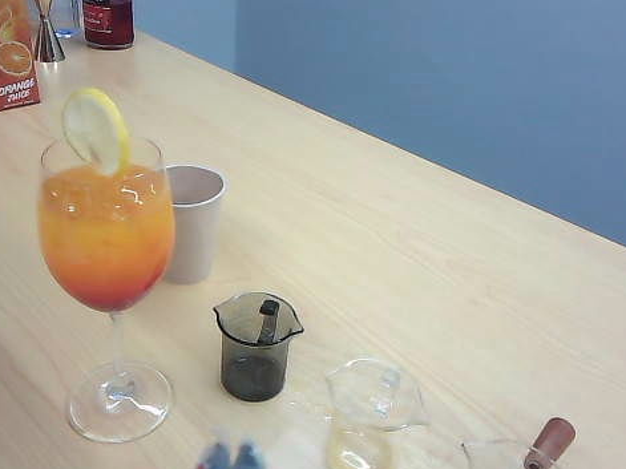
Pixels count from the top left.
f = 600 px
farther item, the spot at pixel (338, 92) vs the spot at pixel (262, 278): The spot at pixel (338, 92)
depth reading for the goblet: 0.33 metres
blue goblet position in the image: Blue goblet not visible
